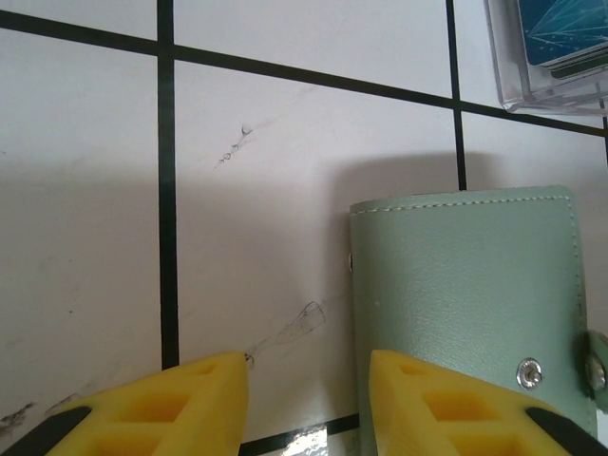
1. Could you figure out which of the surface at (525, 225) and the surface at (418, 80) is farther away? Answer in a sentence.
Comparing the surface at (525, 225) with the surface at (418, 80), the object at greater depth is the surface at (418, 80).
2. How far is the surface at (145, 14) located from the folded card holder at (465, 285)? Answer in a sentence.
A string stretched from the surface at (145, 14) to the folded card holder at (465, 285) would measure 10.6 centimeters.
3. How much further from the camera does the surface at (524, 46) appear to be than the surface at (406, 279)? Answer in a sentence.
The depth of the surface at (524, 46) exceeds that of the surface at (406, 279) by 4.7 centimeters.
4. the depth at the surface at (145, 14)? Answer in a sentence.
The estimated depth of the surface at (145, 14) from the camera is 9.1 centimeters.
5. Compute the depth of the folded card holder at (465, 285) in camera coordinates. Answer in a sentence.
Along the camera's viewing axis, the folded card holder at (465, 285) is 9.9 centimeters out.
